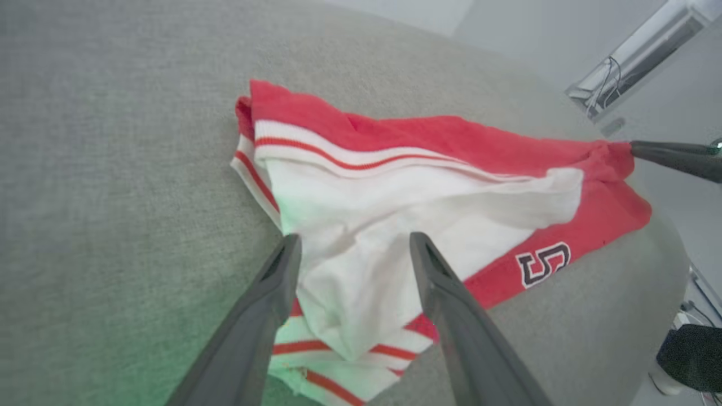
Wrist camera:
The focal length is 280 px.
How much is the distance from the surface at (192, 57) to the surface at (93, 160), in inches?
3.4 inches.
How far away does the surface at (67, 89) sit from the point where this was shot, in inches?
4.9 inches.
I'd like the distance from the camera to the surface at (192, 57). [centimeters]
16.2 centimeters.
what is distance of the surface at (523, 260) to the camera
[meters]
0.177 meters.
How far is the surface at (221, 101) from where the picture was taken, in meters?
0.153 meters.
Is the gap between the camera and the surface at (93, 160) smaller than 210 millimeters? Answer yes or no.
Yes.
